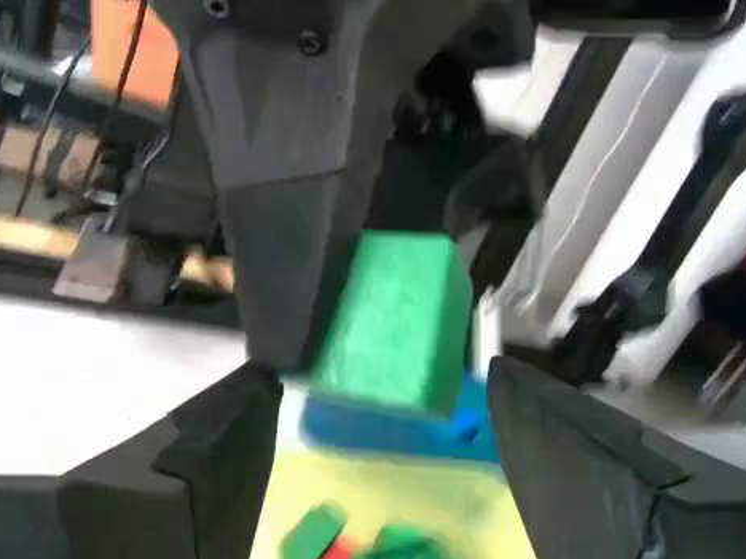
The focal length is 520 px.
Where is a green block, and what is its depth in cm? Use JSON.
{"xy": [391, 357], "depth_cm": 9.5}
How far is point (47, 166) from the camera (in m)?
2.700
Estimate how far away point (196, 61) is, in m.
0.110
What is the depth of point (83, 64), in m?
0.731
